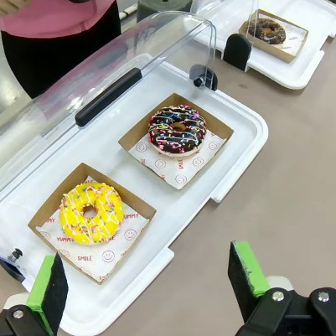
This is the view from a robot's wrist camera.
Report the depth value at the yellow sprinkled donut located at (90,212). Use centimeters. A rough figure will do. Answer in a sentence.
The estimated depth of the yellow sprinkled donut located at (90,212) from the camera is 43 centimeters.

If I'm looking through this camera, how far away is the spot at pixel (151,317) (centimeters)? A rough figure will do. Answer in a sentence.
The distance between the lens and the spot at pixel (151,317) is 38 centimeters.

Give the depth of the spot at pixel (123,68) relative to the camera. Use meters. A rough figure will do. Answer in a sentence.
In camera coordinates, the spot at pixel (123,68) has a depth of 0.34 meters.

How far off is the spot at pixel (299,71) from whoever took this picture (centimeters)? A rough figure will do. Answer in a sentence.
The camera sees the spot at pixel (299,71) at a depth of 60 centimeters.

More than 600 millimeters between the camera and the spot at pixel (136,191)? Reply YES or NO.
NO

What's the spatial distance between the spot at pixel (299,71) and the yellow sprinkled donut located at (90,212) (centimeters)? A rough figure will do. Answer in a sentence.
The vector from the spot at pixel (299,71) to the yellow sprinkled donut located at (90,212) has a length of 51 centimeters.

